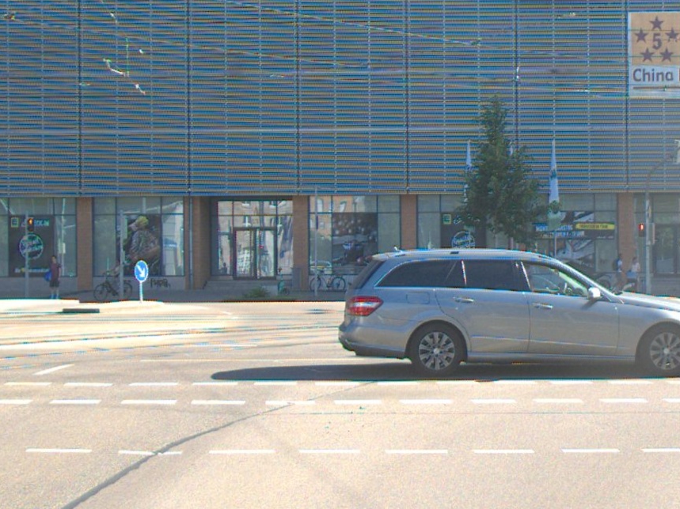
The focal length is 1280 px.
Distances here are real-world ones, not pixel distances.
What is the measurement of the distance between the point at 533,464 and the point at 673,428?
243 centimetres

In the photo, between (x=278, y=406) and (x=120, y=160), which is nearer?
(x=278, y=406)

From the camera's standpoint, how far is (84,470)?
9.28 metres

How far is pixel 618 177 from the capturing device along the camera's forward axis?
61.5 metres

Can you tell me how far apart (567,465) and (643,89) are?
54.2m

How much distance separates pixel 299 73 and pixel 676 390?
50.6 meters

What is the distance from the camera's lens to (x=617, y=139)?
2414 inches

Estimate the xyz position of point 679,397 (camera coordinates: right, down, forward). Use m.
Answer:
(3.57, 1.45, 13.20)

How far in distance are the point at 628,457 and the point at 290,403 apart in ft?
14.2

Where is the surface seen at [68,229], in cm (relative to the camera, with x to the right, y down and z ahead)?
(-1336, -119, 6522)

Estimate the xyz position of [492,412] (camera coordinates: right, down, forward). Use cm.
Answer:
(147, 145, 1226)

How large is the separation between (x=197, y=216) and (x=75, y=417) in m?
52.9

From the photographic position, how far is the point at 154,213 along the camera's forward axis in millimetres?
64969

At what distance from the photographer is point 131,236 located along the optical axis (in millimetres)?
55813

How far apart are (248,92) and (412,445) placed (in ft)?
178

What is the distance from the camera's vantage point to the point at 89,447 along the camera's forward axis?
1017cm

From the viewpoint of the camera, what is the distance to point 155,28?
211ft

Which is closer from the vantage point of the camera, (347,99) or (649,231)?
(649,231)

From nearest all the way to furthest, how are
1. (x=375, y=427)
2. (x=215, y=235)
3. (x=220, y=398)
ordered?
(x=375, y=427) < (x=220, y=398) < (x=215, y=235)

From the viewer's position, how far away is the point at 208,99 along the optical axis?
209 feet

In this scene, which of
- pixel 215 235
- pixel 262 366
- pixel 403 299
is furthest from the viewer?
pixel 215 235

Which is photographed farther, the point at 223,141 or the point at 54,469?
the point at 223,141

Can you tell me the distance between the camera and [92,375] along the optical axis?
16.1m
